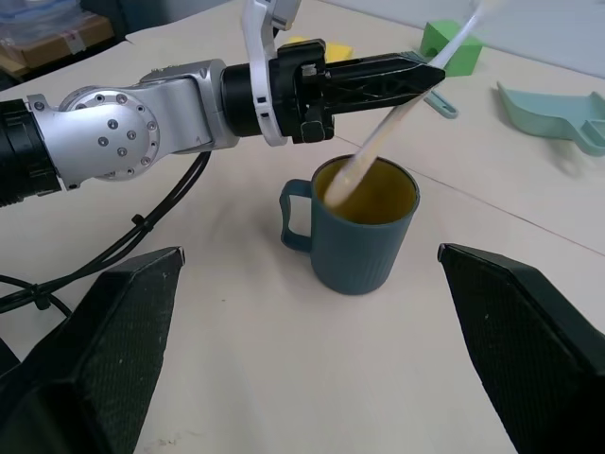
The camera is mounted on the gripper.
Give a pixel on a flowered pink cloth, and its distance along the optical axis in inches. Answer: I don't see the flowered pink cloth anywhere in the frame.
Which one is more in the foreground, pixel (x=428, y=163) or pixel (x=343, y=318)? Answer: Pixel (x=343, y=318).
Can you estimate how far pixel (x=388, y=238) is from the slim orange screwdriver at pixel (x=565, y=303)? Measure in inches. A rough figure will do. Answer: I don't see a slim orange screwdriver.
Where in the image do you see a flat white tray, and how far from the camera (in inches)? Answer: I can't spot any flat white tray.
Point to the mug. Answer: (x=364, y=228)
